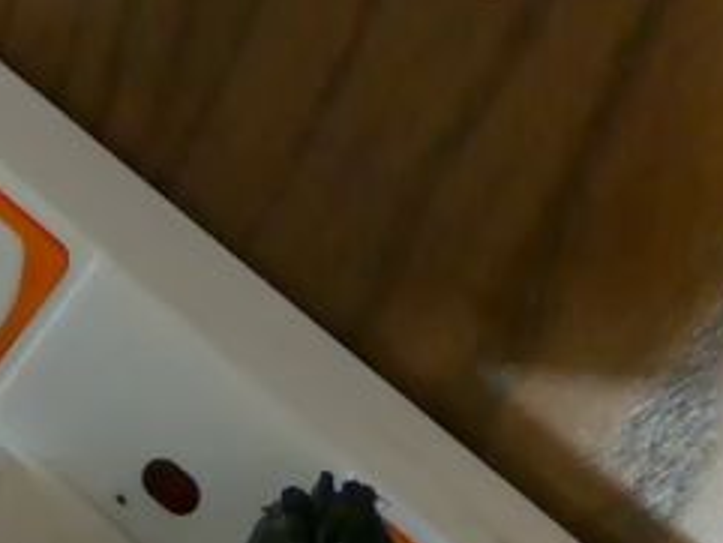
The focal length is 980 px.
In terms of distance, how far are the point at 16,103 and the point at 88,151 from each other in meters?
0.010

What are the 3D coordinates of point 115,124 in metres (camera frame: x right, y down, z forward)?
(-0.031, -0.019, 0.120)

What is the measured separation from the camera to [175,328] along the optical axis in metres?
0.103

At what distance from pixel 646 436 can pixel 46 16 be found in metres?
0.087

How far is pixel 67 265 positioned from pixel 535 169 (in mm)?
51

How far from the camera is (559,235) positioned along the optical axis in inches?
4.17

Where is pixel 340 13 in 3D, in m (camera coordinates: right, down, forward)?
(-0.002, -0.028, 0.106)

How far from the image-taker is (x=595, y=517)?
116 mm

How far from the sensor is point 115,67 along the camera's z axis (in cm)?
11.7

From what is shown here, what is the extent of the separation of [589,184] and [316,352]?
1.40 inches

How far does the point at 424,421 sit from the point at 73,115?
5.8 centimetres

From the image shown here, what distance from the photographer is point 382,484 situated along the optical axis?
0.103 m

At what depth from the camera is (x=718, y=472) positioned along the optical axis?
0.358 ft

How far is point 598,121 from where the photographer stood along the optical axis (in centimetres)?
10.1

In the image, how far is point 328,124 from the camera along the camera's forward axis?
4.35 inches

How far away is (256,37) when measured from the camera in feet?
0.361

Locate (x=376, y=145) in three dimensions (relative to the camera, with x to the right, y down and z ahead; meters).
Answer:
(0.001, -0.014, 0.109)

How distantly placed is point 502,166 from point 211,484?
0.046 m
